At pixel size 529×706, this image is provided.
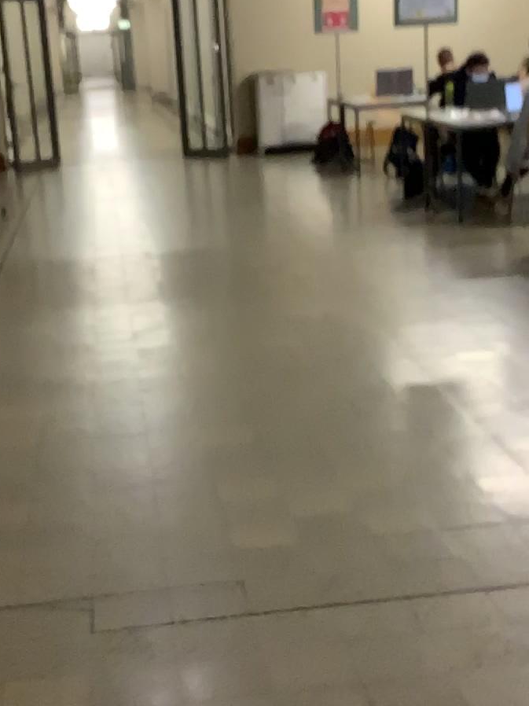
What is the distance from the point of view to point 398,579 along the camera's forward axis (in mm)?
3246

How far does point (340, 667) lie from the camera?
9.28 feet

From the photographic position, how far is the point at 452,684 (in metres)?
2.72

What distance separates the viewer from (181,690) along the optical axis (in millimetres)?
2775

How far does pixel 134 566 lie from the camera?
3431 millimetres

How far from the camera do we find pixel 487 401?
459 centimetres

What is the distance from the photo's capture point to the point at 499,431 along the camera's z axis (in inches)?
168
